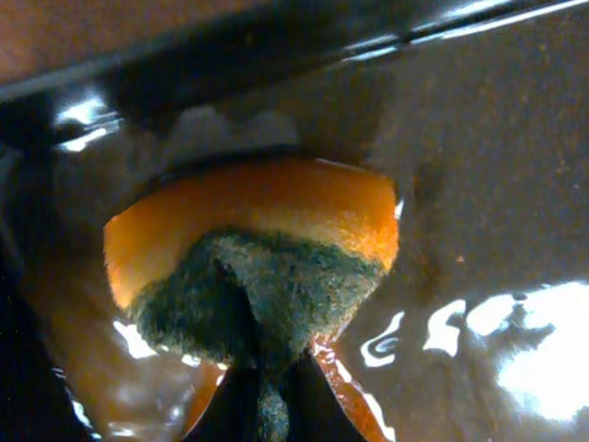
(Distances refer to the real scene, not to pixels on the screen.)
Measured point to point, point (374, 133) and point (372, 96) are 0.9 centimeters apart.
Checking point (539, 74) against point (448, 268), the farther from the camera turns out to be point (448, 268).
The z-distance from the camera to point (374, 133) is 10.4 centimeters.
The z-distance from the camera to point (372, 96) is 10.0 centimeters.
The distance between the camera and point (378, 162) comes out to 10.8 centimeters.
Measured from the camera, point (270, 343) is 7.9 centimeters away.
